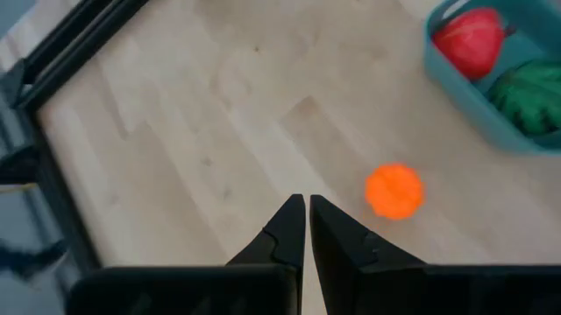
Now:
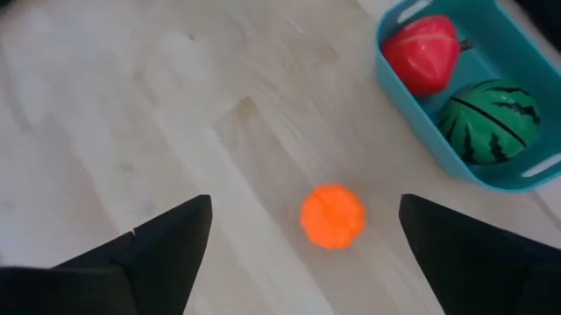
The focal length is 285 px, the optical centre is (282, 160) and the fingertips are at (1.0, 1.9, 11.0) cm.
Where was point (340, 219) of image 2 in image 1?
[403, 192]
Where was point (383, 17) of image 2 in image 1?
[430, 15]
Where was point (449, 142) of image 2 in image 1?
[502, 114]
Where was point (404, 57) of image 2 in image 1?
[453, 47]
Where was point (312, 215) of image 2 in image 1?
[377, 191]
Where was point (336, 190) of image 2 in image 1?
[396, 167]
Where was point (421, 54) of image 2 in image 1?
[467, 43]
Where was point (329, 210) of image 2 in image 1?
[392, 185]
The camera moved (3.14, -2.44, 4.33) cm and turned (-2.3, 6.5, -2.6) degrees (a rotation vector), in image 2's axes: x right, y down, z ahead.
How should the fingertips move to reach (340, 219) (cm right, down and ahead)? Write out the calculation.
Same point in image 1: (403, 192)
Lens distortion: small
Without the rotation = (403, 192) rotated by (2.3, -6.5, 2.6) degrees = (365, 184)
Disparity in y = 184 - 219 = -35 px
Pixels from centre = 184 - 160 = 24 px
Depth = (focal length · move down - pixels from centre · move ahead) / disparity = (285 · (-2.44) - 24 · 4.33) / (-35) = (-695.4 - 103.92) / (-35) = -799.32 / (-35) = 22.8 cm
Right of the camera = (x - centre x) · depth / focal length = (340 - 282) · 22.8 / 285 = 4.6 cm
Down from the camera = (y - centre y) · depth / focal length = (219 - 160) · 22.8 / 285 = 4.7 cm
From the fingertips = (right, down, depth) - fingertips = (4.6, 4.7, 22.8) - (1.0, 1.9, 11.0) = (3.6, 2.8, 11.8) cm
Is that point where the fingertips would close? no
